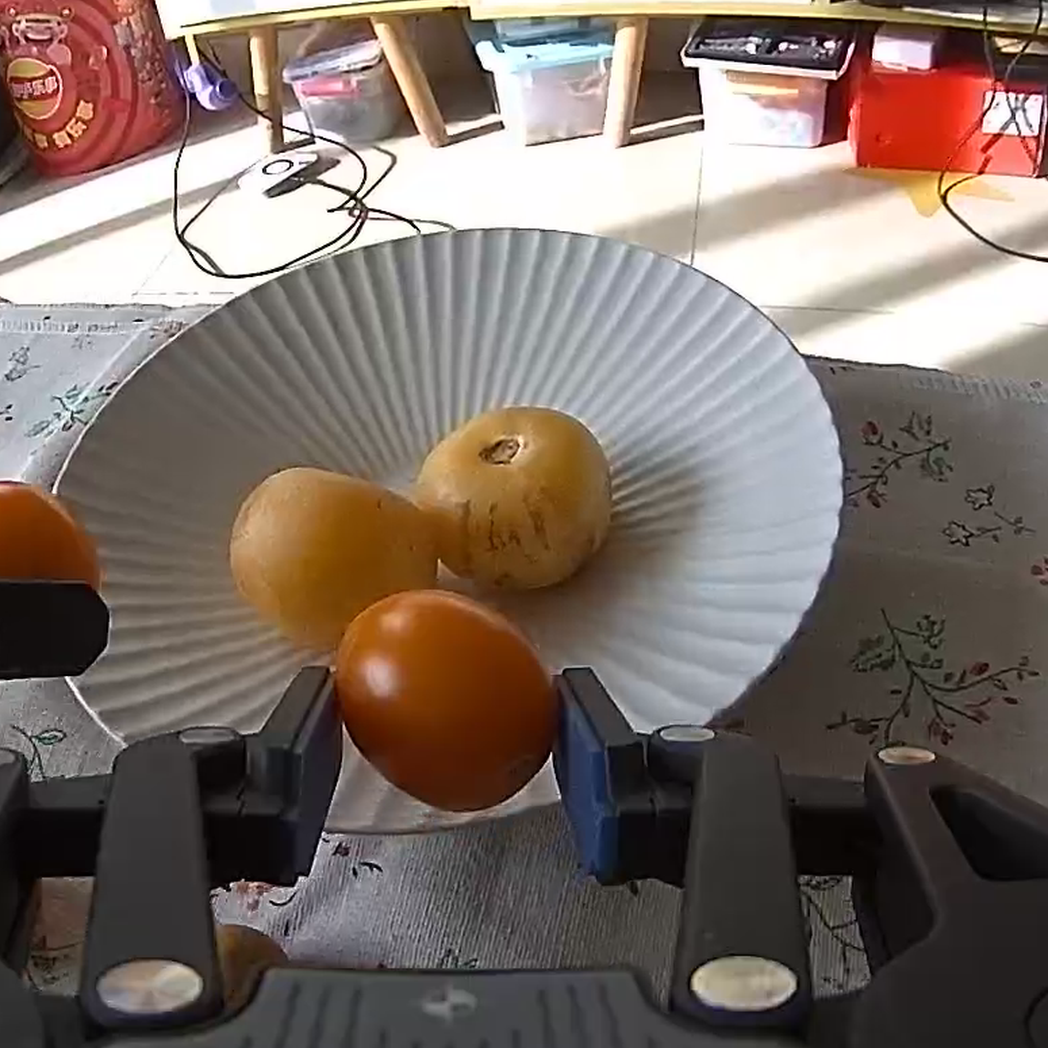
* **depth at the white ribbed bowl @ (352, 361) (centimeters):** 31.6
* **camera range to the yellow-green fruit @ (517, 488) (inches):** 9.5
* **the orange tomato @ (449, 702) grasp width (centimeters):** 3.3
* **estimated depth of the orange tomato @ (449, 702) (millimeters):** 131
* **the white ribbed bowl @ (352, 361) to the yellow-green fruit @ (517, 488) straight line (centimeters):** 9.6
